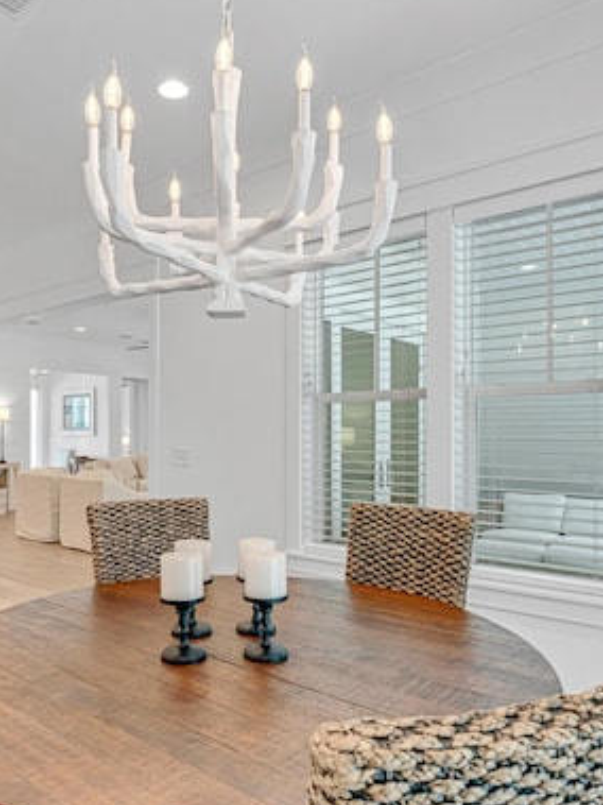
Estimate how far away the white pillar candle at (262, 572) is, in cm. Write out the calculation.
Edges: (265, 550), (265, 601)
Actual size ~ 11.0 cm
Apparent size = 601 - 550 = 51 px
Focal length ~ 670 px
Depth = focal length * actual size / apparent size = 670 * 11.0 / 51 = 144.5 cm
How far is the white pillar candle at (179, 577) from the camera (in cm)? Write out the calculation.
Edges: (182, 550), (182, 603)
Actual size ~ 11.3 cm
Apparent size = 603 - 550 = 53 px
Depth = focal length * actual size / apparent size = 670 * 11.3 / 53 = 142.8 cm
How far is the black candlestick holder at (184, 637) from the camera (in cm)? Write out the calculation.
Edges: (184, 600), (184, 666)
Actual size ~ 14.1 cm
Apparent size = 666 - 600 = 66 px
Depth = focal length * actual size / apparent size = 670 * 14.1 / 66 = 143.1 cm
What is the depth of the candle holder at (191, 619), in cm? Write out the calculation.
Edges: (171, 630), (213, 630)
Actual size ~ 10.0 cm
Apparent size = 213 - 171 = 42 px
Depth = focal length * actual size / apparent size = 670 * 10.0 / 42 = 159.5 cm
